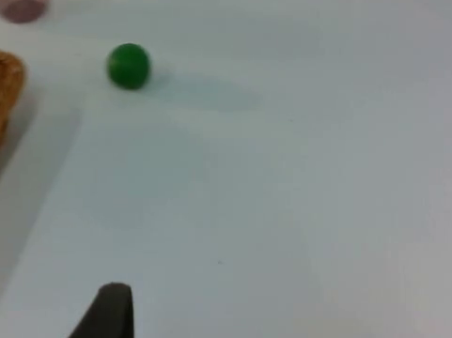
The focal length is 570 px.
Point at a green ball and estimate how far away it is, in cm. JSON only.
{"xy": [130, 66], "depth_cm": 56.0}
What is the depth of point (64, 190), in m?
0.506
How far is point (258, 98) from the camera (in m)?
0.576
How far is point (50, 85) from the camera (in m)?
0.599
